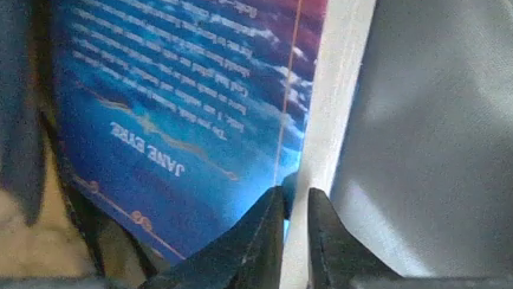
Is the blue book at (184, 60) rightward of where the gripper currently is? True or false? false
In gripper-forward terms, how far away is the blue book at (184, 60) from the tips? Roughly 35mm.
